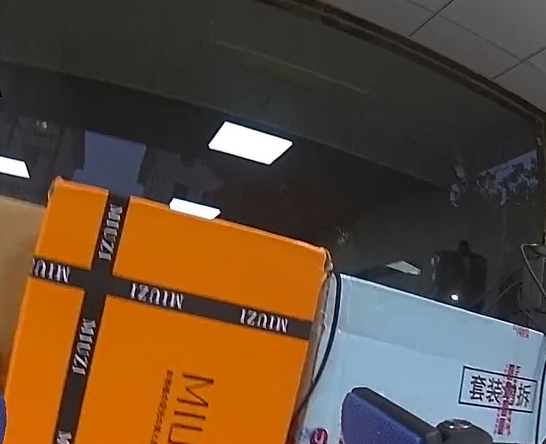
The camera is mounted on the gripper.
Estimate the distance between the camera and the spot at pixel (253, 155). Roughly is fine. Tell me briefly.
Approximately 2.7 meters.
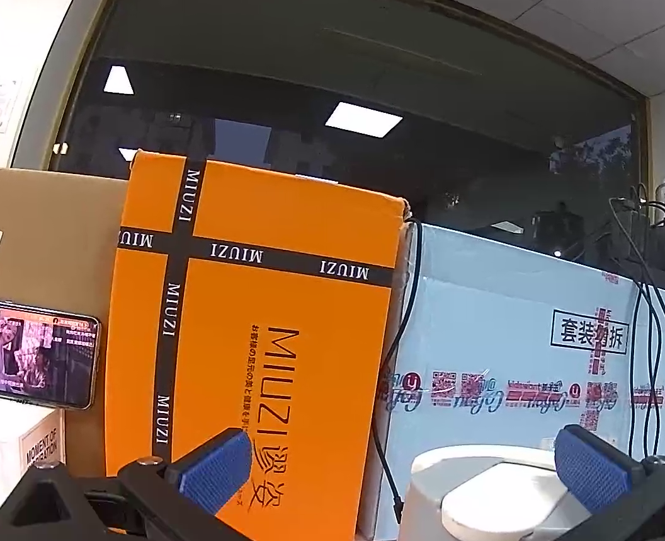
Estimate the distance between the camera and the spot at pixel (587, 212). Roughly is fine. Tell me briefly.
Approximately 2.7 meters.
